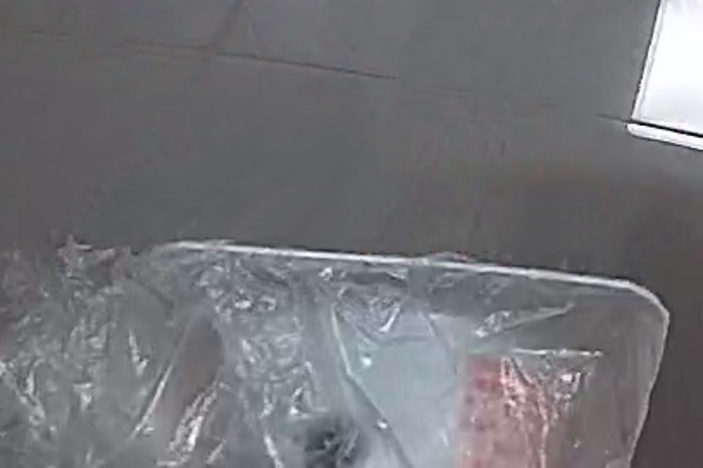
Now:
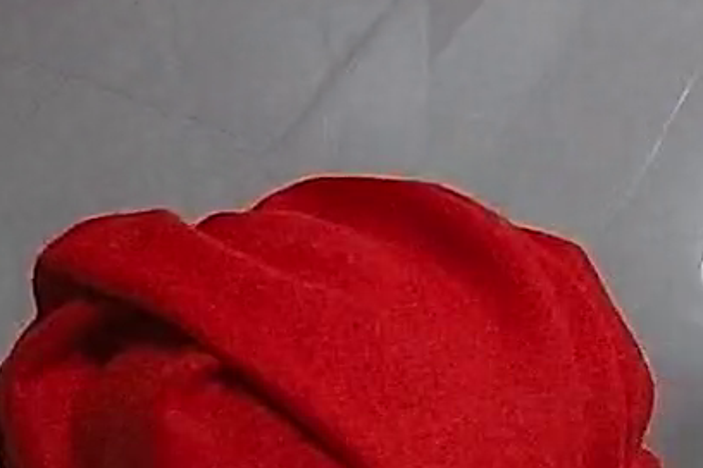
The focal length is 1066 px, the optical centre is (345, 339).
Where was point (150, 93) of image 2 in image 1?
[71, 29]
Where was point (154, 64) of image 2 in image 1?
[69, 2]
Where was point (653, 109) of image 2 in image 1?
out of view
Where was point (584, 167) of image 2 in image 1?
[496, 15]
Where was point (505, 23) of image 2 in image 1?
out of view
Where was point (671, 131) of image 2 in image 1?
out of view
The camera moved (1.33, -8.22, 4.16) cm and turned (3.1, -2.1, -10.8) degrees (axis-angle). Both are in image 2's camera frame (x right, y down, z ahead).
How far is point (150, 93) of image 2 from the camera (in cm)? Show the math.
In image 1: (71, 29)
Lens distortion: too large to triangulate
Depth ≈ 138.5 cm
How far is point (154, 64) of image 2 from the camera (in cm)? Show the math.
In image 1: (69, 2)
Lens distortion: too large to triangulate
Depth ≈ 141.7 cm
